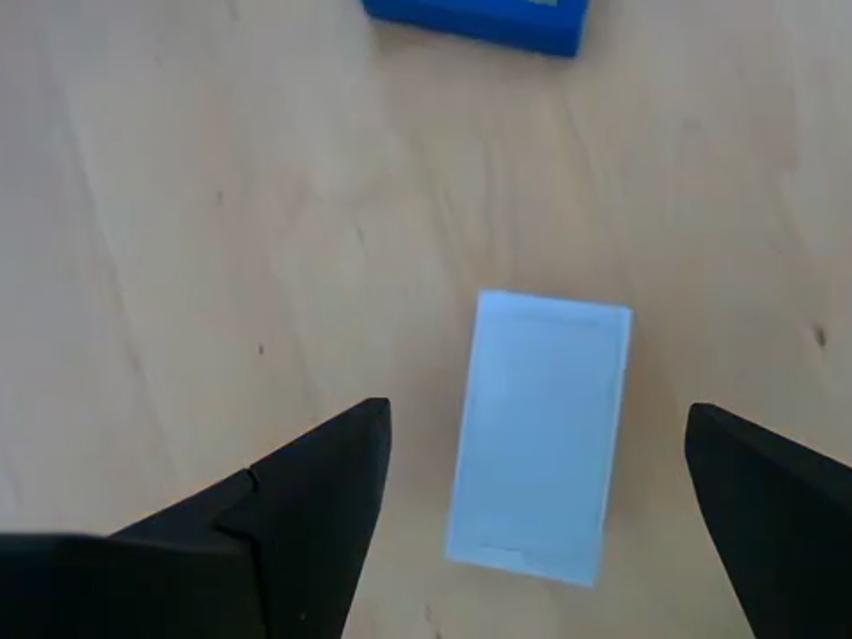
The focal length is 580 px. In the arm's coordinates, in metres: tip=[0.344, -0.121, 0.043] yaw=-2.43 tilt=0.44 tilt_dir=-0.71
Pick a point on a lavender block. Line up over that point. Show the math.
Lavender block: at (542, 437)
Going straight down, the gripper lands at: (534, 417)
Error right in the picture: about 0.001 m
Error up in the picture: about -0.005 m
Picture right, in the arm's axes = (cos(yaw), sin(yaw)) = (cos(-2.43), sin(-2.43)) = (-0.757, -0.653)
Picture up, in the arm's axes = (-sin(yaw), cos(yaw)) = (0.653, -0.757)
Move = error right * picture right + error up * picture up = 0.001 * (-0.757, -0.653) + (-0.005) * (0.653, -0.757) = (-0.004, 0.003) m
New position = tip + move = (0.344, -0.121) + (-0.004, 0.003) = (0.340, -0.118) m
Length of the move = sqrt((-0.004)^2 + 0.003^2) = 0.005 m
Lined up before moving (within 0.02 m)? 0.005 < 0.02, so yes
